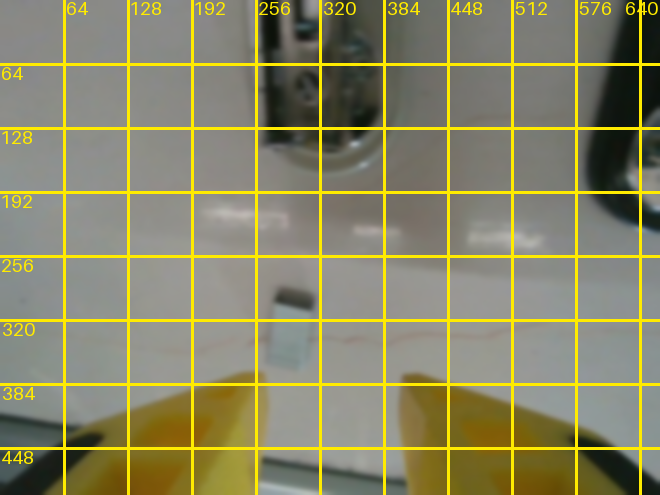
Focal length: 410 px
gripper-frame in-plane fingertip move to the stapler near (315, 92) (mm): left: 4, up: 65
